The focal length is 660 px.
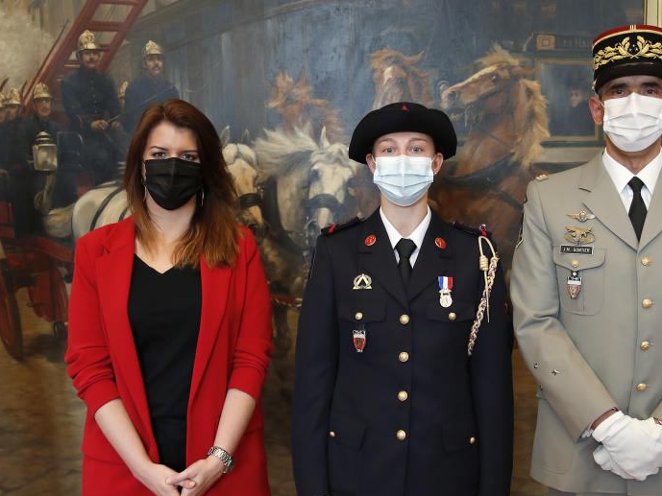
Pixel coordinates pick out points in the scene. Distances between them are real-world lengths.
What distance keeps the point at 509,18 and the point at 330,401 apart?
1966mm

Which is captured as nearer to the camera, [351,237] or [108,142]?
[351,237]

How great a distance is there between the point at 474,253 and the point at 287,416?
144cm

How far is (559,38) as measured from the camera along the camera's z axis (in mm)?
3060

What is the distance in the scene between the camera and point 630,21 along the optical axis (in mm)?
3076

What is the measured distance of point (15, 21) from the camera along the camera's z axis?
3.03 metres

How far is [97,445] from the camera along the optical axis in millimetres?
2037

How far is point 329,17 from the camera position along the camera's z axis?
9.93 ft

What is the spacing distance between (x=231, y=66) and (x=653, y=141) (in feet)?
5.85

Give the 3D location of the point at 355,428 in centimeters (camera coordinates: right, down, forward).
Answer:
(7, 54, 197)

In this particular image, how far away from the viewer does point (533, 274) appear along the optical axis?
2153 mm

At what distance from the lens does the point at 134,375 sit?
1.96m

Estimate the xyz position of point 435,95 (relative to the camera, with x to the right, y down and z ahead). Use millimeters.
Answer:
(469, -689, 3056)

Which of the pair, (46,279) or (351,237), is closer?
(351,237)

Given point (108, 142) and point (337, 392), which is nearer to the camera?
point (337, 392)

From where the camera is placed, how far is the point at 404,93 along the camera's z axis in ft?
10.0

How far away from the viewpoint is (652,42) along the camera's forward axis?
7.02 feet

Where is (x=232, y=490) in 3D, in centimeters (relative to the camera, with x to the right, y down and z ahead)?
(-31, 76, 204)

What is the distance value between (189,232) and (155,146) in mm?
298

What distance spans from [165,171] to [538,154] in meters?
1.80

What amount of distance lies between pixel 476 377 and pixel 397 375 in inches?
10.0
